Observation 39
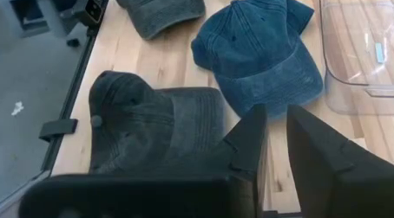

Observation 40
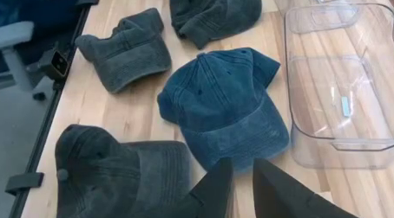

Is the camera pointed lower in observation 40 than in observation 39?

no

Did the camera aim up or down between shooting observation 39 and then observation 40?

up

